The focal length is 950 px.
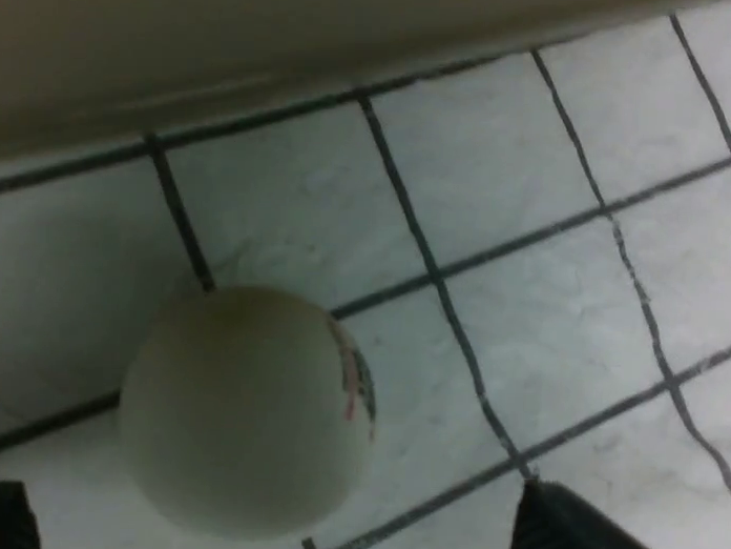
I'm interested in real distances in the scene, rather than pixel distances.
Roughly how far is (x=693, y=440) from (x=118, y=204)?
142 millimetres

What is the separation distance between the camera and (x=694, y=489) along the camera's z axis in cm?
22.3

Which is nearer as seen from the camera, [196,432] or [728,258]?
[196,432]

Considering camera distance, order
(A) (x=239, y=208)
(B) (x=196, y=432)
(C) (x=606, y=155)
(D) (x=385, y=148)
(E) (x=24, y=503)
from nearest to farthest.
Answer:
(E) (x=24, y=503), (B) (x=196, y=432), (A) (x=239, y=208), (D) (x=385, y=148), (C) (x=606, y=155)

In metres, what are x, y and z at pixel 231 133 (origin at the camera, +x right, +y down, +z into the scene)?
(-0.027, -0.028, 0.189)

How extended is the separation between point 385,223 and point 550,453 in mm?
60

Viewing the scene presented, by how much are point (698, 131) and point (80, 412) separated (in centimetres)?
18.4

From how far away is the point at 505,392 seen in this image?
0.671 feet

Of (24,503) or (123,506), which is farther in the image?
(123,506)

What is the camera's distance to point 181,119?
17.8cm

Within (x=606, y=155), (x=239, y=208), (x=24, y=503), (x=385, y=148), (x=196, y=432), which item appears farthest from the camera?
(x=606, y=155)

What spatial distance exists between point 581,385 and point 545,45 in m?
0.084

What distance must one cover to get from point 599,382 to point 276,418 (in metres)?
0.105

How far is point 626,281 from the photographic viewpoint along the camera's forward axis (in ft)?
0.768

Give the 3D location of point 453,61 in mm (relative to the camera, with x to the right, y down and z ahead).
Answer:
(19, -47, 217)

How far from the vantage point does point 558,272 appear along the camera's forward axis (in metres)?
0.224

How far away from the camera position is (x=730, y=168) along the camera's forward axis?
0.268 m

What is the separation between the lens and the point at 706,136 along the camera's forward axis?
0.267m

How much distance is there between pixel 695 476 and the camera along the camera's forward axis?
22.4cm

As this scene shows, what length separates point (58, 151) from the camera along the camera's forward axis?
0.548ft

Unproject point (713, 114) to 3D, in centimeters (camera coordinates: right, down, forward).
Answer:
(9.3, -4.3, 27.1)

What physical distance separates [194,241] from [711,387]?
132mm

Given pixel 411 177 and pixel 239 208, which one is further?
pixel 411 177
